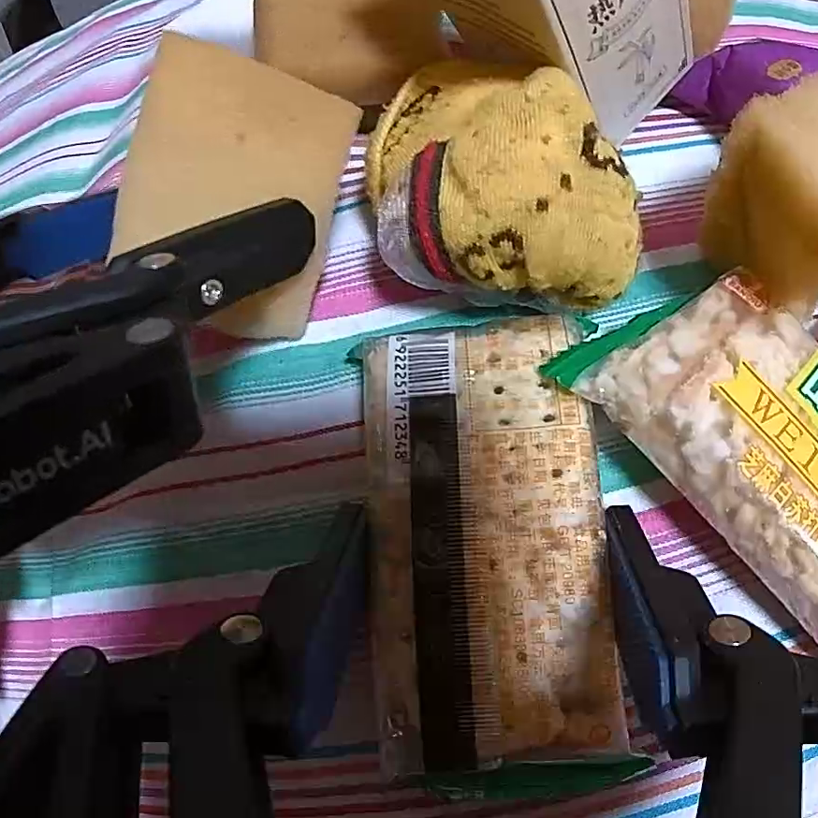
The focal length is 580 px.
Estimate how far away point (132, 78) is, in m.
0.235
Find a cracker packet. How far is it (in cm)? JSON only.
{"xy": [492, 622], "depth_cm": 10.0}
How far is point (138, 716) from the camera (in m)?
0.060
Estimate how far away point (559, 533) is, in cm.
10.7
